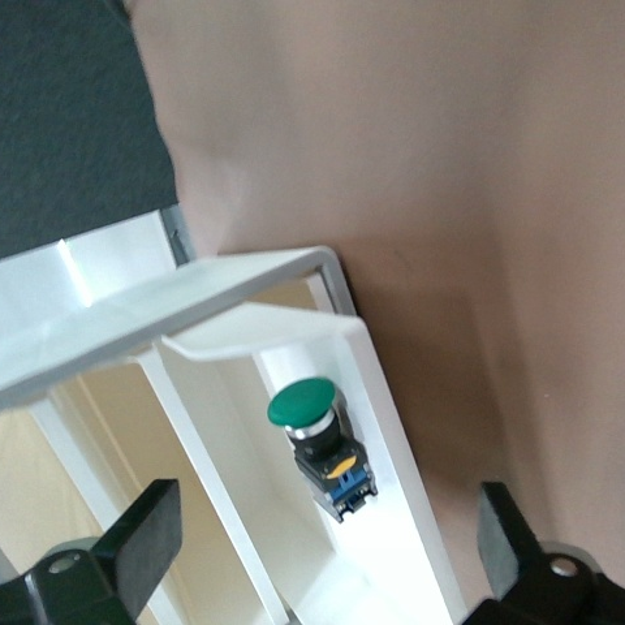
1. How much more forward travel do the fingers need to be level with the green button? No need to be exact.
Still 107 millimeters.
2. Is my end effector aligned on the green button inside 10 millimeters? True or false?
false
